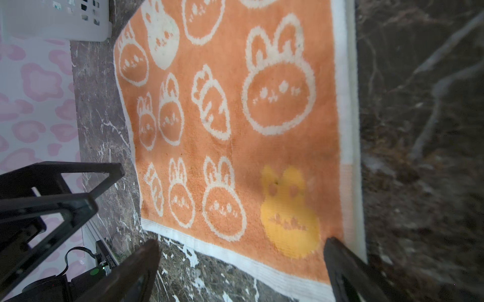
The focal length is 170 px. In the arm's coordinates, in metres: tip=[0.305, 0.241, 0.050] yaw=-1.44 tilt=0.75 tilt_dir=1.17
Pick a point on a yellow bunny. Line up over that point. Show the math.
Yellow bunny: at (290, 220)
Where the gripper would land: (267, 223)
Gap right in the image ≈ 0.016 m
Gap up in the image ≈ 0.007 m
Image right, in the arm's axes = (cos(yaw), sin(yaw)) = (cos(-1.44), sin(-1.44)) = (0.130, -0.991)
Image up, in the arm's axes = (-sin(yaw), cos(yaw)) = (0.991, 0.130)
Move = gap right · image right + gap up · image up = 0.016 · (0.130, -0.991) + 0.007 · (0.991, 0.130) = (0.009, -0.015) m
Target = tip + move = (0.305, 0.241) + (0.009, -0.015) = (0.314, 0.226) m
Distance to move = √(0.009² + (-0.015)²) = 0.017 m
Already lined up (within 0.02 m)? 0.017 < 0.02, so yes
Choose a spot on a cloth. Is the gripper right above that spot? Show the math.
Cloth: at (232, 71)
Where the gripper would land: (267, 223)
Gap right in the image ≈ -0.030 m
Gap up in the image ≈ 0.102 m
Image right, in the arm's axes = (cos(yaw), sin(yaw)) = (cos(-1.44), sin(-1.44)) = (0.130, -0.991)
Image up, in the arm's axes = (-sin(yaw), cos(yaw)) = (0.991, 0.130)
Move = gap right · image right + gap up · image up = -0.030 · (0.130, -0.991) + 0.102 · (0.991, 0.130) = (0.097, 0.043) m
Target = tip + move = (0.305, 0.241) + (0.097, 0.043) = (0.402, 0.284) m
Distance to move = √(0.097² + 0.043²) = 0.106 m
Lined up (within 0.02 m)? 0.106 ≥ 0.02, so no
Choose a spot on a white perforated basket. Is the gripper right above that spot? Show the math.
White perforated basket: at (58, 19)
Where the gripper would land: (267, 223)
Gap right in the image ≈ -0.268 m
Gap up in the image ≈ 0.192 m
Image right, in the arm's axes = (cos(yaw), sin(yaw)) = (cos(-1.44), sin(-1.44)) = (0.130, -0.991)
Image up, in the arm's axes = (-sin(yaw), cos(yaw)) = (0.991, 0.130)
Move = gap right · image right + gap up · image up = -0.268 · (0.130, -0.991) + 0.192 · (0.991, 0.130) = (0.155, 0.291) m
Target = tip + move = (0.305, 0.241) + (0.155, 0.291) = (0.460, 0.532) m
Distance to move = √(0.155² + 0.291²) = 0.330 m
Lined up (within 0.02 m)? 0.330 ≥ 0.02, so no
